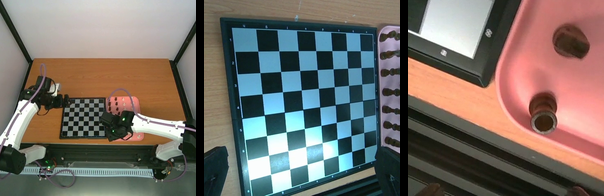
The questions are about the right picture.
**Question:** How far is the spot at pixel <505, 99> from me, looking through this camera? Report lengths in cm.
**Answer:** 16.4 cm

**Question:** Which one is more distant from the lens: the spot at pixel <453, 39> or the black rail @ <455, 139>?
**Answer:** the black rail @ <455, 139>

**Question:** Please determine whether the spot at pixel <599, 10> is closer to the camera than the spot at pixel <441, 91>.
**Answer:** yes

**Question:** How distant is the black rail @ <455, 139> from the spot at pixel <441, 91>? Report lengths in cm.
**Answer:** 4.5 cm

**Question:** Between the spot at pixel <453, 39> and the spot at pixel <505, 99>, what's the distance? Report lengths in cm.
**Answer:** 4.5 cm

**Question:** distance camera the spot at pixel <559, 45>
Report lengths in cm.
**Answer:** 12.7 cm

